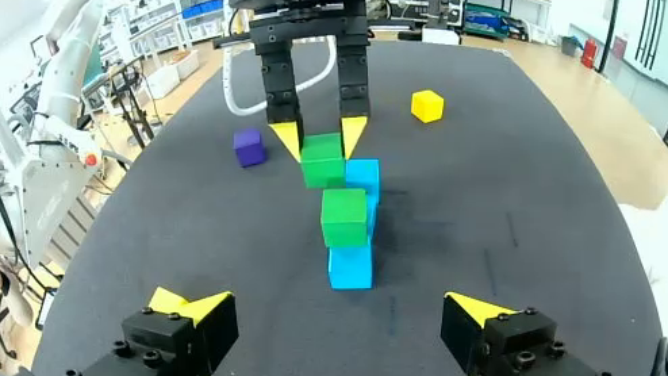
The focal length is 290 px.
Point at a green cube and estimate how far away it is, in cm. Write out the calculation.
Pixel: (345, 206)
Edge pixels: (343, 190), (345, 246)
Apparent span = √((345 − 343)² + (246 − 190)²) = 56 px
Actual span ≈ 3.9 cm
Depth = focal length × actual span / apparent span = 290 × 3.9 / 56 = 20.2 cm
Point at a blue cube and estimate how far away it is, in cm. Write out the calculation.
Pixel: (350, 264)
Edge pixels: (329, 265), (372, 265)
Apparent span = 372 − 329 = 43 px
Actual span ≈ 3.0 cm
Depth = focal length × actual span / apparent span = 290 × 3.0 / 43 = 20.2 cm
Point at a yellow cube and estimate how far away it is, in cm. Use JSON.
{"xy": [426, 106], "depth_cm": 34.2}
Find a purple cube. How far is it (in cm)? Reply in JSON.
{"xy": [249, 146], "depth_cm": 30.0}
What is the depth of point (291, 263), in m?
0.23
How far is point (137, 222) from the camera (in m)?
0.27
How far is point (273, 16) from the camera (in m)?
0.15
